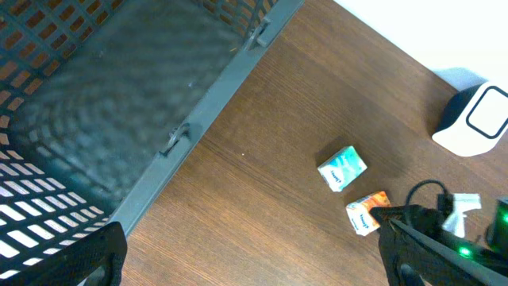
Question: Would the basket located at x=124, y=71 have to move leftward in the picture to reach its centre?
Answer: No

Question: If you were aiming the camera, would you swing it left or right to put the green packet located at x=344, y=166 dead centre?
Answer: Right

